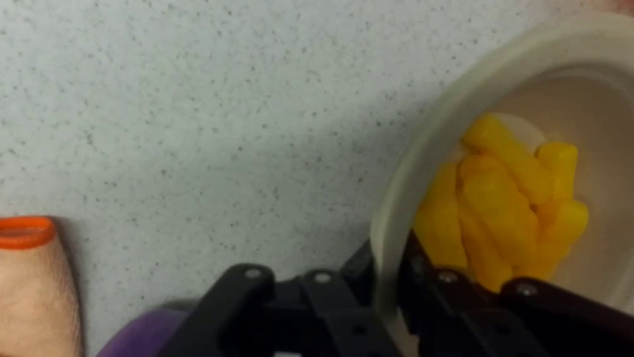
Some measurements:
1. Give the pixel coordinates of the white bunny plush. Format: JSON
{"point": null}
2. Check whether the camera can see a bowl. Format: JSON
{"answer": true}
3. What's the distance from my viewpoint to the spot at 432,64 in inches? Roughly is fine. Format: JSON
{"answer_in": 9}
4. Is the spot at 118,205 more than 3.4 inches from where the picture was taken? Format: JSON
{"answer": true}
